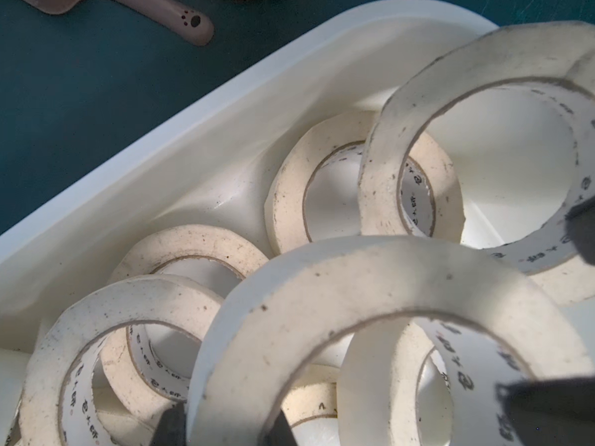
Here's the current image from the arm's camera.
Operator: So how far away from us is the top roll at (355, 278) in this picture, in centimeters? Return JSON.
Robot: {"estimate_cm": 8.2}
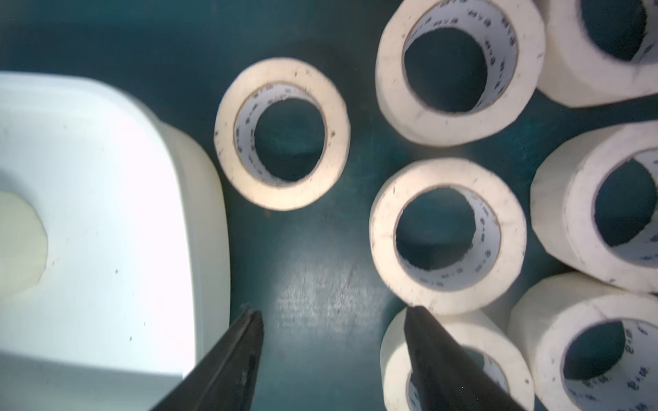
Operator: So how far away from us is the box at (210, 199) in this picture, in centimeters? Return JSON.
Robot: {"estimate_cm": 19.7}
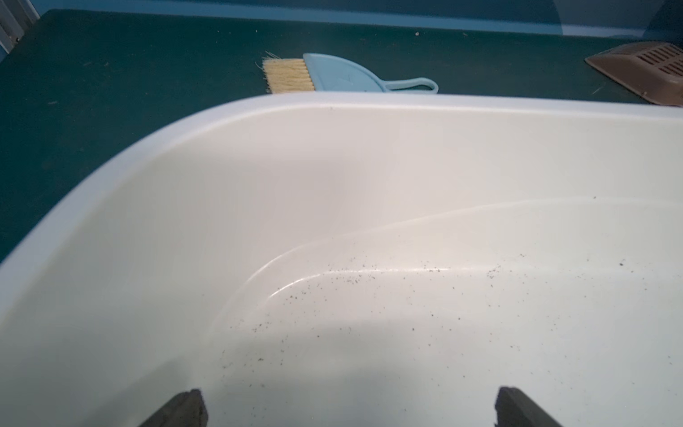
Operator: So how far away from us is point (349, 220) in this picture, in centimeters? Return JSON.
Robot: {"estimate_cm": 14.5}
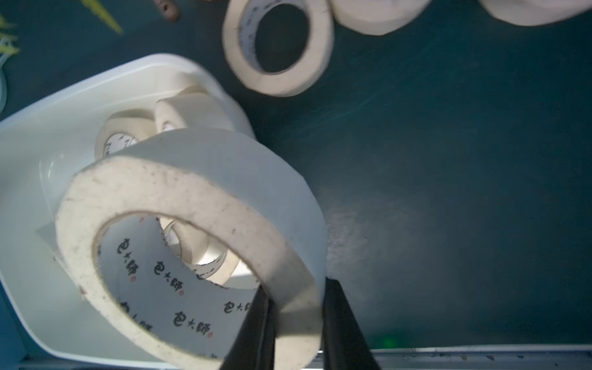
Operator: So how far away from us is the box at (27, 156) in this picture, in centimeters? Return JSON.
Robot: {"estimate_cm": 34.8}
